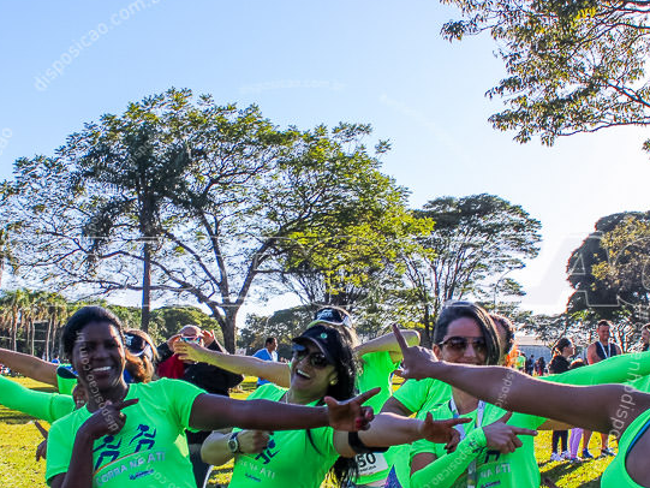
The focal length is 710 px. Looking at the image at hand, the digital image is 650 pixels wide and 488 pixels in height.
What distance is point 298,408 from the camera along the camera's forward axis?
9.08 feet

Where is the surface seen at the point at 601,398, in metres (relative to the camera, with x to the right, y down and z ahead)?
(0.94, 0.53, 2.43)

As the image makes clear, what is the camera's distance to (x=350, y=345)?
355cm

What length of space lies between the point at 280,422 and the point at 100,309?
1.00 metres

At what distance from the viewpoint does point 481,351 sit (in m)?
3.46

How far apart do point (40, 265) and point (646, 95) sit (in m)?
21.7

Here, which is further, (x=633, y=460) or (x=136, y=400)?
(x=136, y=400)

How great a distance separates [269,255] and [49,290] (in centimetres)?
875

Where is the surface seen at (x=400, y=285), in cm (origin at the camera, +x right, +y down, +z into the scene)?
(386, 217, 3667)

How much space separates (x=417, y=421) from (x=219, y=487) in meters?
1.66

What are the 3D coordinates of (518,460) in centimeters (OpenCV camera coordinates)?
(88, 99, 322)

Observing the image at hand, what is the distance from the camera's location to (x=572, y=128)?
14189 mm

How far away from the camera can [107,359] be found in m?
2.94

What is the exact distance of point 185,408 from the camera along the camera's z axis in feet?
9.46

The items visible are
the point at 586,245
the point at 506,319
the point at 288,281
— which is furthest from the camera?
the point at 586,245

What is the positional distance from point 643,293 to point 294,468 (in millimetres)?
55031

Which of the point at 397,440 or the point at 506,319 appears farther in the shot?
the point at 506,319

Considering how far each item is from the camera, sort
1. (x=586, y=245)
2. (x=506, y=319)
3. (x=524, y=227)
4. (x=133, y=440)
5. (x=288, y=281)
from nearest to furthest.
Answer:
(x=133, y=440) < (x=506, y=319) < (x=288, y=281) < (x=524, y=227) < (x=586, y=245)

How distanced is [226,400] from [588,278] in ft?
199

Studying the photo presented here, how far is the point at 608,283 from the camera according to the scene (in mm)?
52256

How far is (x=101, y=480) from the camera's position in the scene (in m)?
2.72

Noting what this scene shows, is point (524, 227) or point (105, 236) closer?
point (105, 236)

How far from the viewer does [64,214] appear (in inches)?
1076
